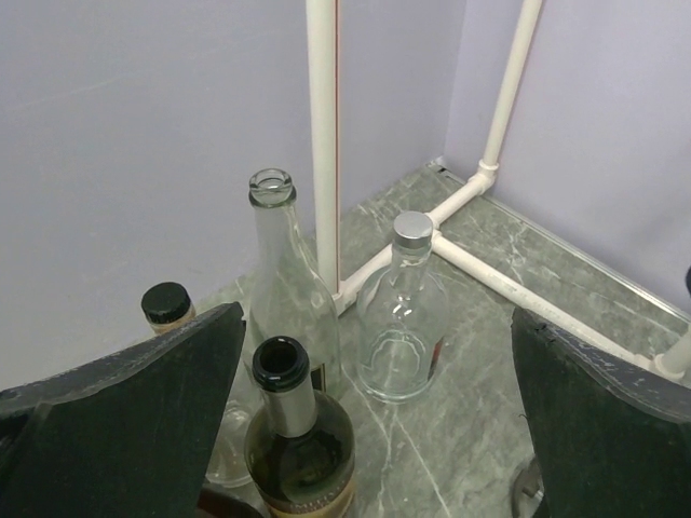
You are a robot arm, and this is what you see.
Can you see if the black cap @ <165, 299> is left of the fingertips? yep
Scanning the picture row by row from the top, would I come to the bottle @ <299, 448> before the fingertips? nope
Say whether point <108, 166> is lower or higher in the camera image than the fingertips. higher
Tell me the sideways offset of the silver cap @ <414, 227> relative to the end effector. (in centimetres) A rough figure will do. right: 2 cm
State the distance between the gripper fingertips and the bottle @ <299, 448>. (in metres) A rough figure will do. 0.18 m
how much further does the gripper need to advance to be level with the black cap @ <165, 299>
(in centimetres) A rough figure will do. 9 cm
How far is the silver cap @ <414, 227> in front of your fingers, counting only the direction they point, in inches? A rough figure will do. 7 in
